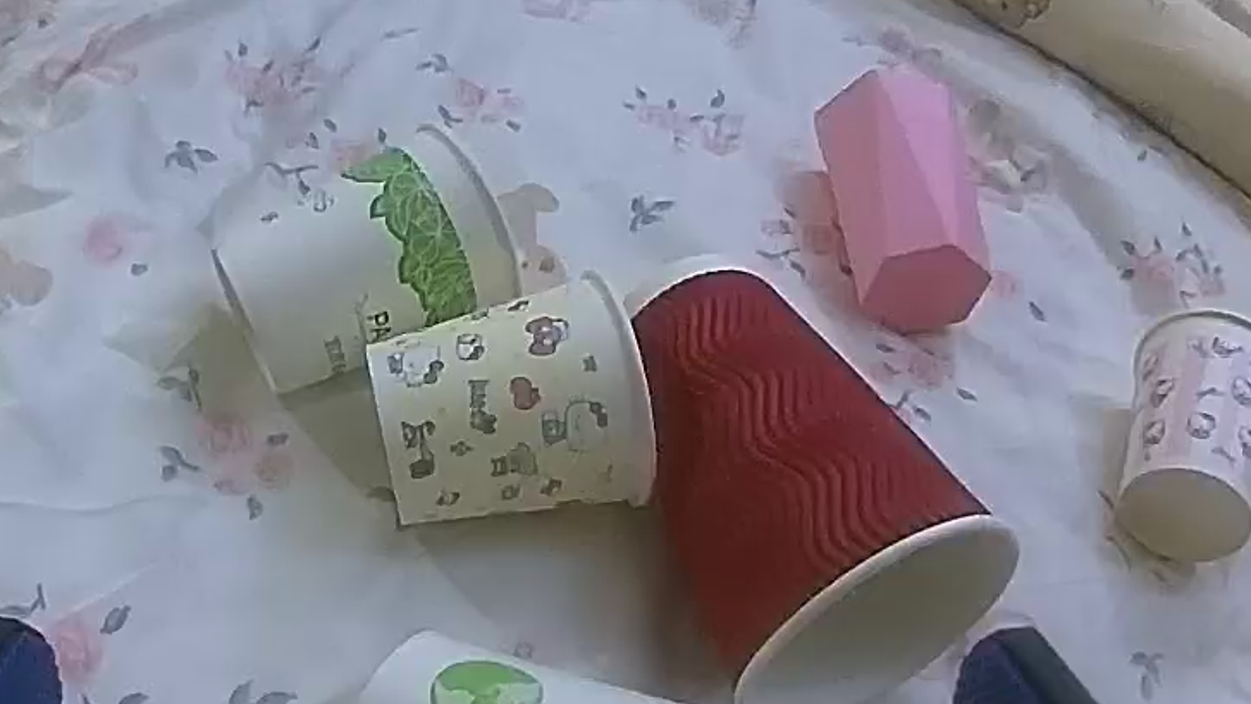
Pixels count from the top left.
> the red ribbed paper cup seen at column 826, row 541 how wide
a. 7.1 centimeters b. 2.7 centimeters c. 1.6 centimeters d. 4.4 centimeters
a
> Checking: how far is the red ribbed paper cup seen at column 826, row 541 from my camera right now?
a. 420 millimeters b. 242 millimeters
b
